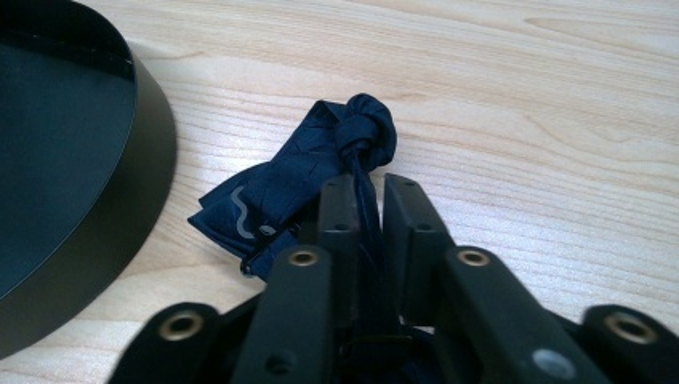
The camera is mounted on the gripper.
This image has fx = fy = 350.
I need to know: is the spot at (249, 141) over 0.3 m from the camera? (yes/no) no
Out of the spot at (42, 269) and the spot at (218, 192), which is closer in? the spot at (42, 269)
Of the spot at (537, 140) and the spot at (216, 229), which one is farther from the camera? the spot at (537, 140)
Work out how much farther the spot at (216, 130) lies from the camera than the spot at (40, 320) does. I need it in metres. 0.044 m
